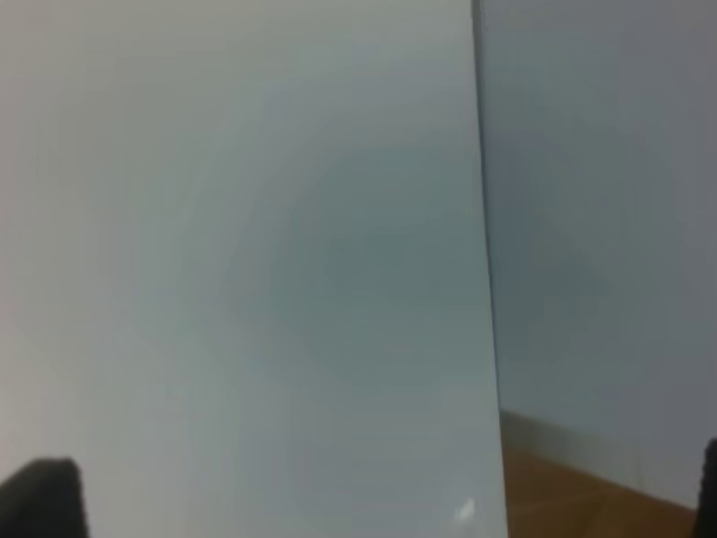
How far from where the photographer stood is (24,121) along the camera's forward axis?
0.393 metres

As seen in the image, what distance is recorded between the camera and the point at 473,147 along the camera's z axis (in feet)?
1.501

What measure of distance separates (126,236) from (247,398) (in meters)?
0.098

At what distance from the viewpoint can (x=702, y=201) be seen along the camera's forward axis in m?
0.342

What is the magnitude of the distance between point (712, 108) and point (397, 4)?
18.3 centimetres

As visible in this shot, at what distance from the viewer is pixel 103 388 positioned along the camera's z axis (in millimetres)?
398

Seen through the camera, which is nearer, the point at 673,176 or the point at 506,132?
the point at 673,176

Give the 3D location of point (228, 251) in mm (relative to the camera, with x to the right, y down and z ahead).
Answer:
(-64, -9, 417)

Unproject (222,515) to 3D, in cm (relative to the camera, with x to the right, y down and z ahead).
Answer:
(-6.6, 12.0, 41.1)

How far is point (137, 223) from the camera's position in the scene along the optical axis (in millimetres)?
406

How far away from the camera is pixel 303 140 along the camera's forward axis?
43.1cm

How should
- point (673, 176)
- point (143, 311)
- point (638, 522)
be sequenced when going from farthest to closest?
point (638, 522), point (143, 311), point (673, 176)

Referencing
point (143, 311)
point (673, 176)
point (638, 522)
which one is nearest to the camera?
point (673, 176)

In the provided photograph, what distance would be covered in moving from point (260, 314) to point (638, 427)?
188 millimetres

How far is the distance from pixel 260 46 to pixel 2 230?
0.500 ft

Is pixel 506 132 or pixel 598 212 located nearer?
pixel 598 212

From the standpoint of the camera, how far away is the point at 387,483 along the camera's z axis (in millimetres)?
435

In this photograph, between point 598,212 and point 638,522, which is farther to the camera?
point 638,522

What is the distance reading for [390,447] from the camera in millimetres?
436

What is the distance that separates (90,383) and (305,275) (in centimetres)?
11.5

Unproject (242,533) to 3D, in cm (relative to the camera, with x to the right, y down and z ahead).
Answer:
(-5.7, 12.9, 41.3)

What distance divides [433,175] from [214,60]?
127 mm

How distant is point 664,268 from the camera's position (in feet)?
1.191
